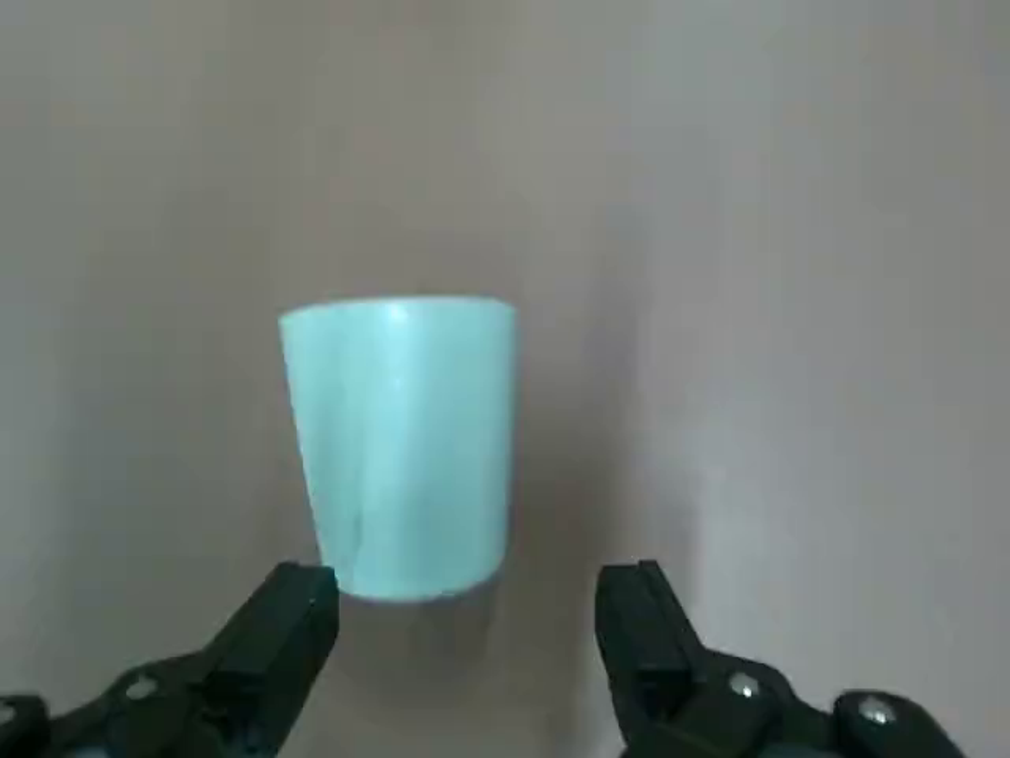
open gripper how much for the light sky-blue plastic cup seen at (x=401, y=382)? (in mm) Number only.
63

